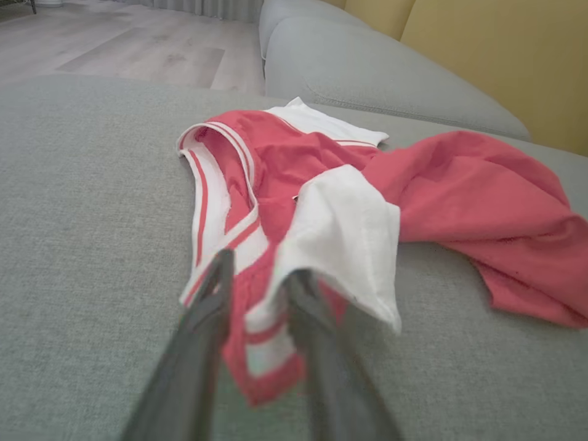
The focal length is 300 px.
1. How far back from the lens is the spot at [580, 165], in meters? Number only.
0.455
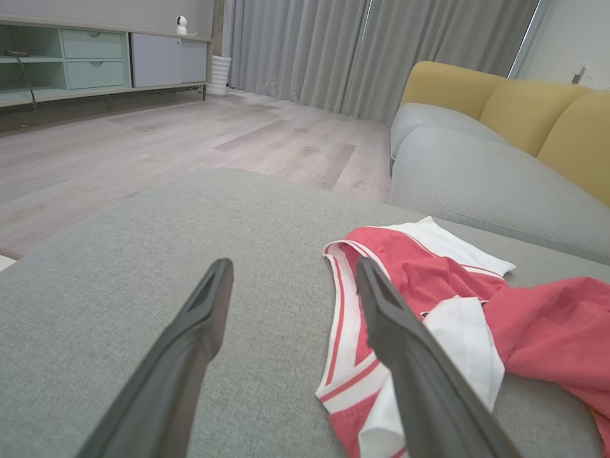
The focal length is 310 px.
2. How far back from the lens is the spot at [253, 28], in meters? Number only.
3.555
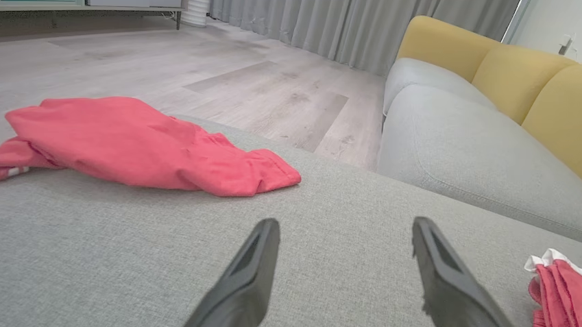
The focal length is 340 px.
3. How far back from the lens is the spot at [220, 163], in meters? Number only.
0.365
